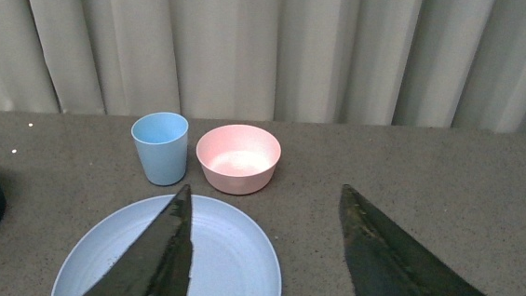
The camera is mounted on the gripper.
**Question:** When the cup is moved to the bowl @ x=237, y=154, does it go right or left in the photo?
**Answer:** right

**Question:** Hey, in this wrist-cam shot, is the bowl @ x=237, y=154 down or up from the plate @ x=235, y=288?
**Answer:** up

**Question:** To reach the bowl @ x=237, y=154, which is stationary, would the plate @ x=235, y=288 move closer to the camera or farther from the camera?
**Answer:** farther

**Question:** quick one: in the image, would the cup go down or up to get to the plate @ x=235, y=288?
**Answer:** down

**Question:** Is the width of the cup shorter than 0.032 m?
**Answer:** no

**Question:** Would you say the bowl @ x=237, y=154 is wider than 0.24 m?
**Answer:** no

